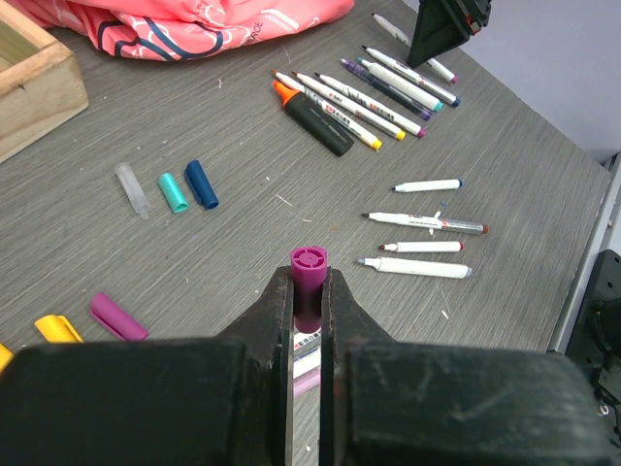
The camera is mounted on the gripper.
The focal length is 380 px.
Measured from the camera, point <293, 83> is 38.3 cm away.
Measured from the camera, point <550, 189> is 44.8 cm away.
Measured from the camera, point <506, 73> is 54.7 cm away.
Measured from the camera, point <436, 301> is 33.1 cm away.
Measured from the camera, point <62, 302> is 24.4 cm away.
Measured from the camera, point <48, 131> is 28.8 cm away.
